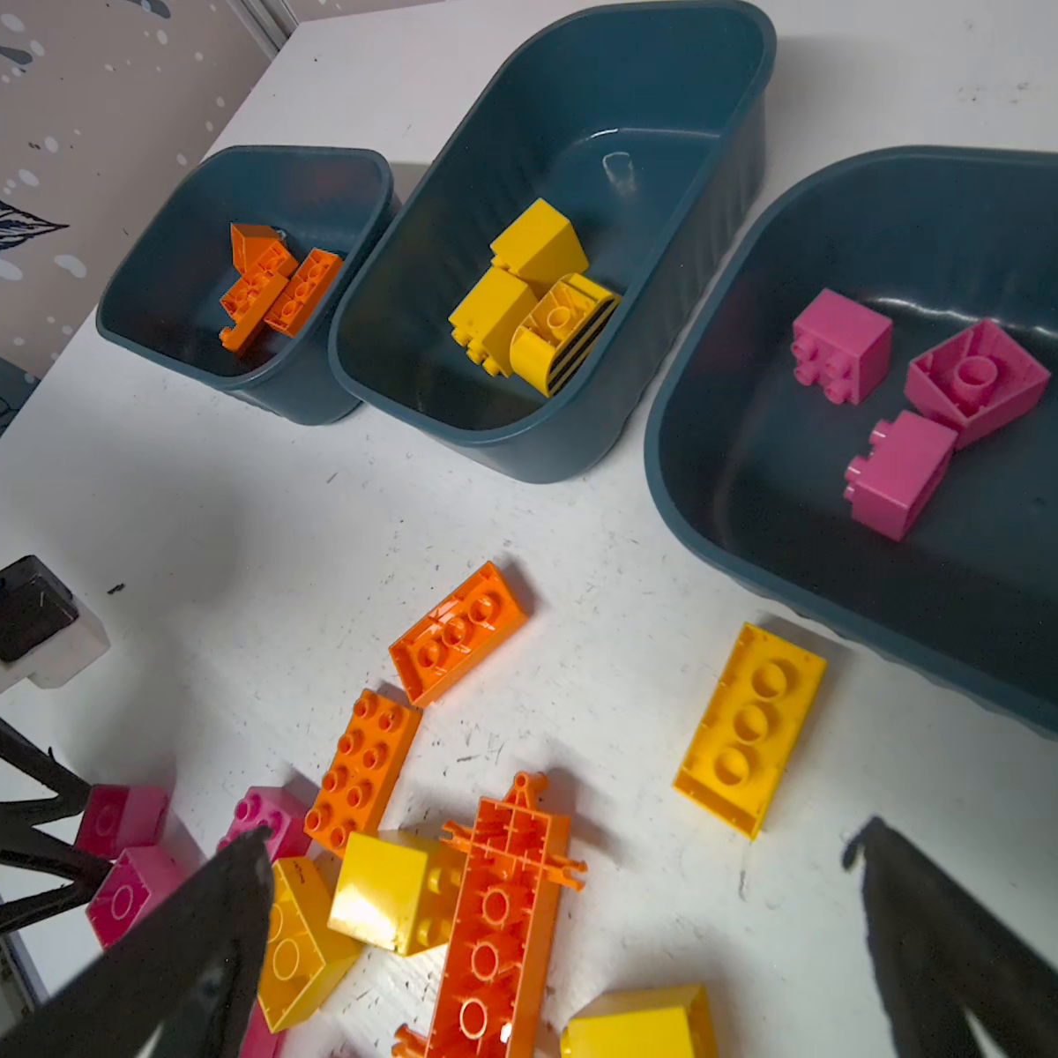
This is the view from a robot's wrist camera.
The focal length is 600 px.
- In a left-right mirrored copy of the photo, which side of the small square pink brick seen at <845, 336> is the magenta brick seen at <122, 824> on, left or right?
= right
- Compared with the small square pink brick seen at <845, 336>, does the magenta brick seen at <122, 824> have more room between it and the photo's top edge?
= yes
